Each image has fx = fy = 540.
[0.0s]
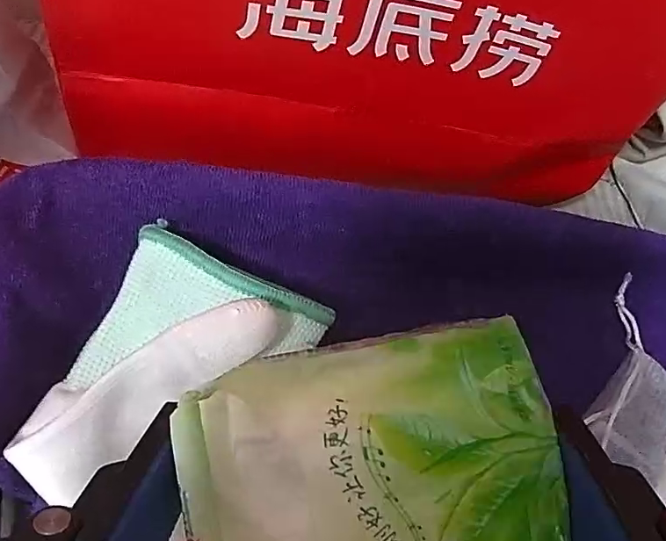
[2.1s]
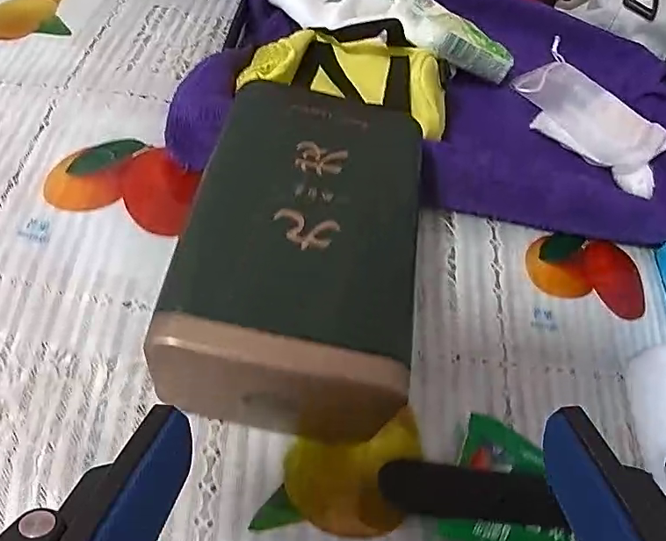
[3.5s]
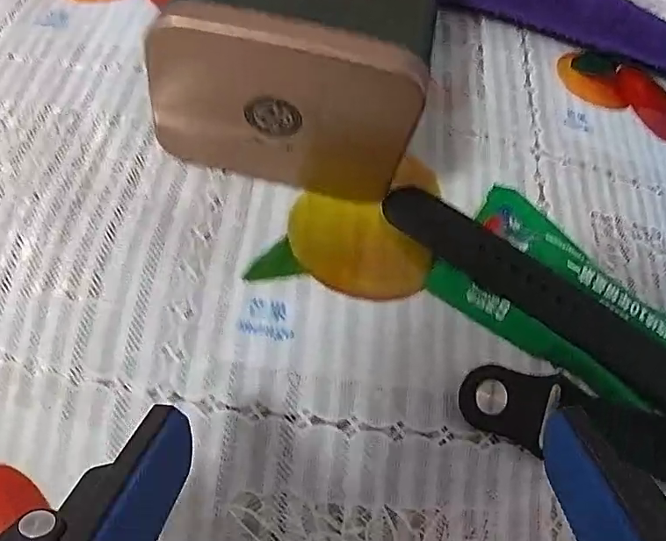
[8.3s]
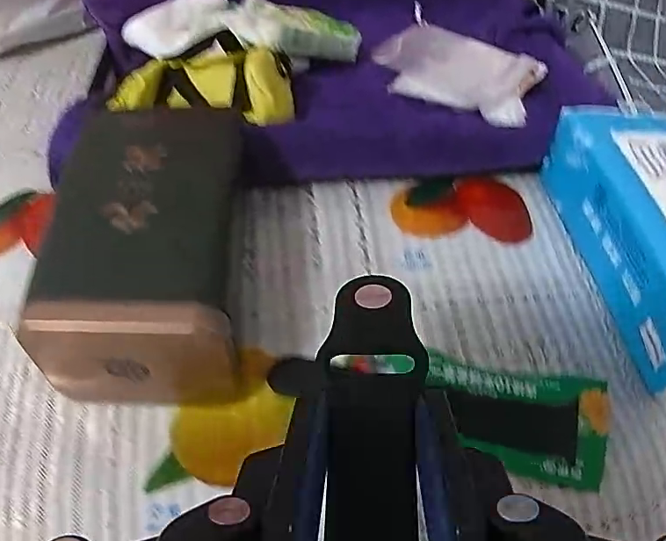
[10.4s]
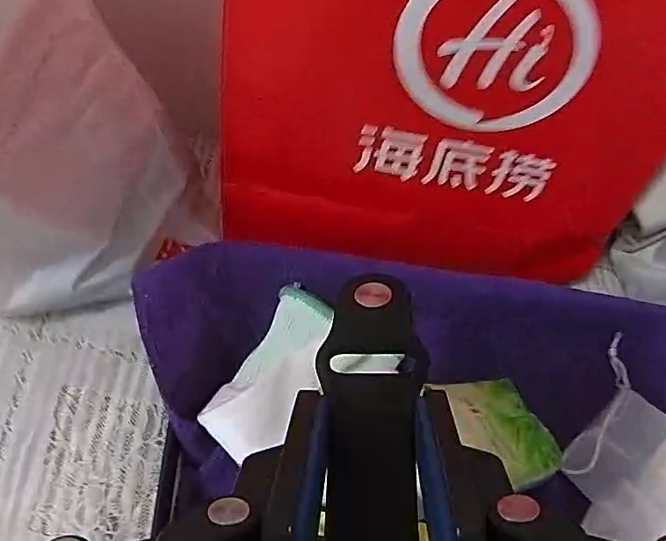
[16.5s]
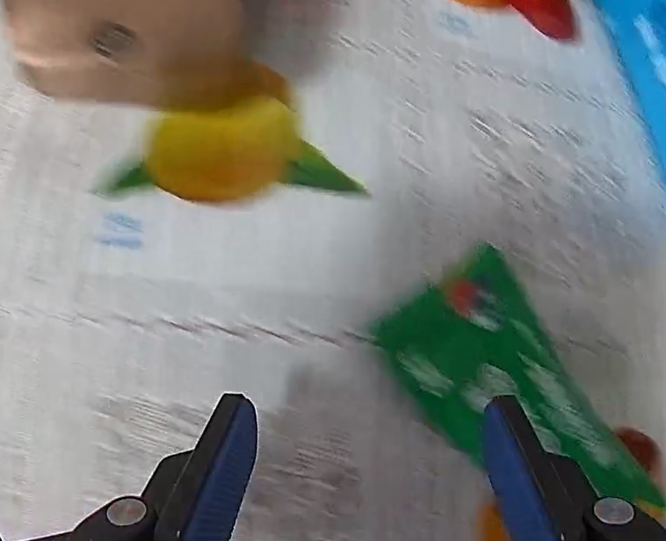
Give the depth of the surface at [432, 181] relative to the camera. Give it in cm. 19.0 centimeters
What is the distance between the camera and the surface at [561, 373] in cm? 17.0 centimeters
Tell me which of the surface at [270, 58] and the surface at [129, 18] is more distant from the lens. the surface at [270, 58]
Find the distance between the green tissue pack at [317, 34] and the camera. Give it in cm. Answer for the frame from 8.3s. 32.5 centimeters
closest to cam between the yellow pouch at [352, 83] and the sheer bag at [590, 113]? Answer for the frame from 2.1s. the yellow pouch
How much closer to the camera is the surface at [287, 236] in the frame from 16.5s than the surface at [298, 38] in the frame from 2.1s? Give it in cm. 10.1 centimeters
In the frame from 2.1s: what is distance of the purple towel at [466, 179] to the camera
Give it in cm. 25.3 centimeters
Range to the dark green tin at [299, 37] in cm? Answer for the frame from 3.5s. 13.0 centimeters
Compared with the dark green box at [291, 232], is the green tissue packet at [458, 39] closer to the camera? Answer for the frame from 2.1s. no
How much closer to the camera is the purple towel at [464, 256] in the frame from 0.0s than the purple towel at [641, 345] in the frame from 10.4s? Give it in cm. 9.8 centimeters
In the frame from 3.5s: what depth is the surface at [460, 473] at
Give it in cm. 15.0 centimeters
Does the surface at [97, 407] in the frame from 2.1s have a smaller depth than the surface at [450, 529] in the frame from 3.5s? no
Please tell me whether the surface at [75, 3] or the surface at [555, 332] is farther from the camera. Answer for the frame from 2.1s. the surface at [75, 3]
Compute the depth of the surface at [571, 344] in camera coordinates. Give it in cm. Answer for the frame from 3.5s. 16.7 centimeters
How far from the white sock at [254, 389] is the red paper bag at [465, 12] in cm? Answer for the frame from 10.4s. 17.1 centimeters
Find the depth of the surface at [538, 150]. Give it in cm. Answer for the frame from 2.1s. 31.3 centimeters
